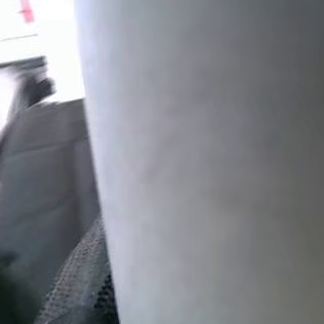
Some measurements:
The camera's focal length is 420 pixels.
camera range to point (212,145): 5.1 centimeters.
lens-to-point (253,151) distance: 5.0 centimeters.
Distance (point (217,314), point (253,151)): 2.5 centimeters.
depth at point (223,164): 5.2 centimeters.
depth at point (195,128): 5.2 centimeters.
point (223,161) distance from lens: 5.2 centimeters.
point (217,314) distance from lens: 6.0 centimeters.
